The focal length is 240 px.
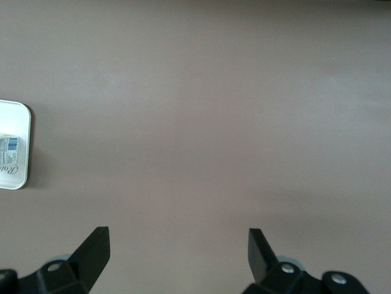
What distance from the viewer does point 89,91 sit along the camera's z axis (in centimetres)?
57.6

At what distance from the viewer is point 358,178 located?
0.583m

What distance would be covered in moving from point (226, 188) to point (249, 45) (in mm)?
351

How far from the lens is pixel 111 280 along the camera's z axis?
0.624m

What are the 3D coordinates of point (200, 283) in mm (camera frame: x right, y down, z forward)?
(8, 356, 620)

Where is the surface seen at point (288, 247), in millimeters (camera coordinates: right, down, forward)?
(236, 256, 604)

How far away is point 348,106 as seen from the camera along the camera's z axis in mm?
566

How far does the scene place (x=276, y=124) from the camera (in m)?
0.574

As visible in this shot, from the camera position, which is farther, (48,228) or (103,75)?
(48,228)

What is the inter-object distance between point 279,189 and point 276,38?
36.3cm

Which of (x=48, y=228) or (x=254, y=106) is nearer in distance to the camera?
(x=254, y=106)

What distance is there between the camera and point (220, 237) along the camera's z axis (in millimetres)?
606

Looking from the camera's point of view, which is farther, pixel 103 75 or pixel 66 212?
pixel 66 212

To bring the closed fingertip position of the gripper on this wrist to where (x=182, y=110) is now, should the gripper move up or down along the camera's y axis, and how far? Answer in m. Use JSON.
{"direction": "up", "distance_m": 0.152}

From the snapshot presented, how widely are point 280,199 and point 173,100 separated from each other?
362 mm

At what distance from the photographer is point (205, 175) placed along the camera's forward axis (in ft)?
1.937

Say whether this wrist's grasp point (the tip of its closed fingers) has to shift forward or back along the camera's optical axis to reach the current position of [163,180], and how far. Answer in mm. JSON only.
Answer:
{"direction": "forward", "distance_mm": 430}

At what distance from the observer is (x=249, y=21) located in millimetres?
551

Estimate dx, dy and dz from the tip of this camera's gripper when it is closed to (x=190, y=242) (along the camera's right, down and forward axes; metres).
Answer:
(-0.007, 0.185, 0.445)

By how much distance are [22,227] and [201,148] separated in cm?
51.4

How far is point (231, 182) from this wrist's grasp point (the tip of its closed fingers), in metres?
0.439

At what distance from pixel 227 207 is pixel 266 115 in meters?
0.247

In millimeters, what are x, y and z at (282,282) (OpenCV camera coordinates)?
(35, 55, 96)

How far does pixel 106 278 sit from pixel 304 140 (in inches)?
24.62

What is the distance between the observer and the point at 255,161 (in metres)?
0.584
